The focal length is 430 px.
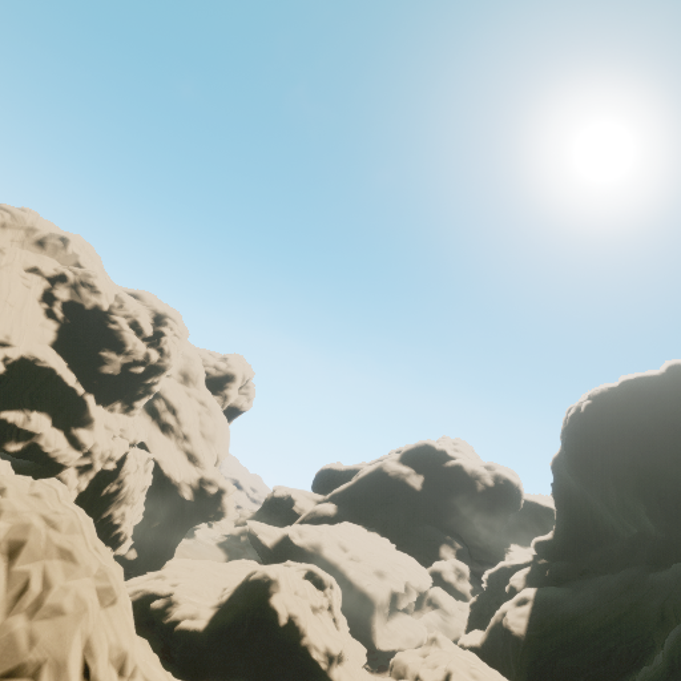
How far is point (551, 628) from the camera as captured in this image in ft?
136

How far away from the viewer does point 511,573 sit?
2336 inches

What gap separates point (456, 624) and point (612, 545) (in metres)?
41.8

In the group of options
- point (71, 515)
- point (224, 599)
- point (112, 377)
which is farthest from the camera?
point (112, 377)

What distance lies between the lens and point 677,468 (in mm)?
43510

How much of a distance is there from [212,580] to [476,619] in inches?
1418

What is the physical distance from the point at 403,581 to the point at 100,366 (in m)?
64.5

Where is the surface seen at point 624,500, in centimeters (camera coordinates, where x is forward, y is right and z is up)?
(4801, 3129, -1759)

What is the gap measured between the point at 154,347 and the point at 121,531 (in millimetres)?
24693

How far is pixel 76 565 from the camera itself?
13.9 meters

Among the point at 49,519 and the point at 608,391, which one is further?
the point at 608,391

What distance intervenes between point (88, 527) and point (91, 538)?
435 mm

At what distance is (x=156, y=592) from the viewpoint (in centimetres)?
4642

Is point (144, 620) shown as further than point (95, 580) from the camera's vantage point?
Yes

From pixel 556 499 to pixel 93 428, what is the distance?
199ft

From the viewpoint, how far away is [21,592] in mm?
12644

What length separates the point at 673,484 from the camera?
4328 cm

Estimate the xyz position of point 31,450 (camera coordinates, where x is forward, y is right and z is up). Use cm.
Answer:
(4645, -3373, -1186)

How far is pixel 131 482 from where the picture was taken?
177 feet

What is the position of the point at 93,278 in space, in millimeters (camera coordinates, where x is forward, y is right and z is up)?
(59350, -34857, 8817)

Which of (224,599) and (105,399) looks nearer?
(224,599)

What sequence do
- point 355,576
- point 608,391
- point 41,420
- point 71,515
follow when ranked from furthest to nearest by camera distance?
point 355,576
point 608,391
point 41,420
point 71,515

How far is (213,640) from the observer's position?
1606 inches
